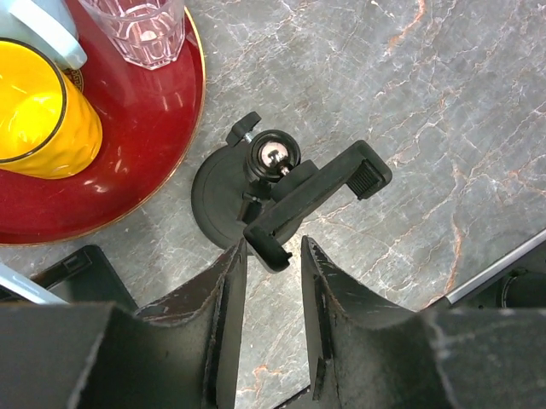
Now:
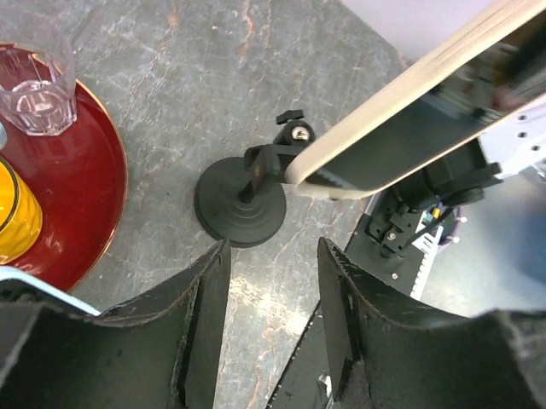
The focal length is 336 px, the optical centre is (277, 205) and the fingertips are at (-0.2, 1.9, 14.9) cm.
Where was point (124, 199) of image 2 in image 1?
[179, 161]
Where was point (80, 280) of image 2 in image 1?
[107, 225]
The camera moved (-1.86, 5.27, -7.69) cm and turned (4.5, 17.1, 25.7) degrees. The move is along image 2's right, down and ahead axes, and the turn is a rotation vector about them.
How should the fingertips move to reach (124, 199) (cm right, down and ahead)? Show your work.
In image 1: (179, 161)
Lens distortion: small
Without the rotation = (179, 161) rotated by (-4.5, -17.1, -25.7) degrees = (54, 261)
Parallax in x = 54 - 124 = -70 px
Pixels from centre = 54 - 277 = -223 px
Depth = (focal length * move right - pixels from centre * move ahead) / parallax = (336 * (-1.86) - (-223) * (-7.69)) / (-70) = (-624.96 - 1714.87) / (-70) = -2339.83 / (-70) = 33.4 cm
Right of the camera ≈ -15.4 cm
Down from the camera ≈ -0.6 cm
From the fingertips = (right, down, depth) - fingertips = (-15.4, -0.6, 33.4) - (-0.2, 1.9, 14.9) = (-15.2, -2.5, 18.5) cm
Between the fingers? no
